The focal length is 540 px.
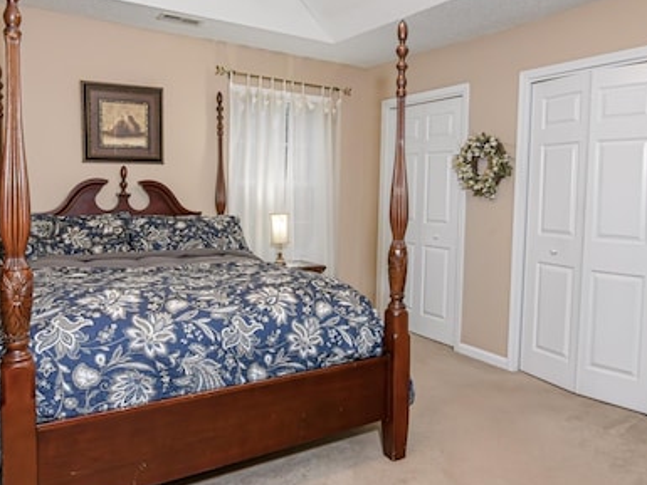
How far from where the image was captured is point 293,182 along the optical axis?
494 centimetres

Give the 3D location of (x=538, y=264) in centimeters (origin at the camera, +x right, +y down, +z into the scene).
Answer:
(156, 15, 393)

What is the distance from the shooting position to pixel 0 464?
1.84m

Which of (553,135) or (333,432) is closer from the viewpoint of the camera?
(333,432)

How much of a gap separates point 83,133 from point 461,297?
3.26m

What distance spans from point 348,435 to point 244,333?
42.9 inches

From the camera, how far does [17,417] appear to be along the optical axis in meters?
1.78

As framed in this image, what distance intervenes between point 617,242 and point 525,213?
72 centimetres

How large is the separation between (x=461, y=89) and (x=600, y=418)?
103 inches

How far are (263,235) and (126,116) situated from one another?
150cm

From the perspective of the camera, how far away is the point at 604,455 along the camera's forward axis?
9.26 feet

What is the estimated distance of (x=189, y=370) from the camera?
2.14m

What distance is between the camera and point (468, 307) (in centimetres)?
444

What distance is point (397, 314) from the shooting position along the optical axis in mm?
2644

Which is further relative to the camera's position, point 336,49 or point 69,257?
point 336,49

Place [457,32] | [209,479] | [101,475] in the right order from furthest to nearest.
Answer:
[457,32] > [209,479] > [101,475]

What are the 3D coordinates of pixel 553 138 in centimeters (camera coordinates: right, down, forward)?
(161, -73, 376)

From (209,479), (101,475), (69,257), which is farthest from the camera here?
(69,257)

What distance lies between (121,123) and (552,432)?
3656 millimetres

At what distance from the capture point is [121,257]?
3.48 m

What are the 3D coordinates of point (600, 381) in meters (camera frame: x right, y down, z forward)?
(1.78, 0.89, 3.53)

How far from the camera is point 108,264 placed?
10.6 feet

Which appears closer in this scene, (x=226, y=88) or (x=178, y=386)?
(x=178, y=386)
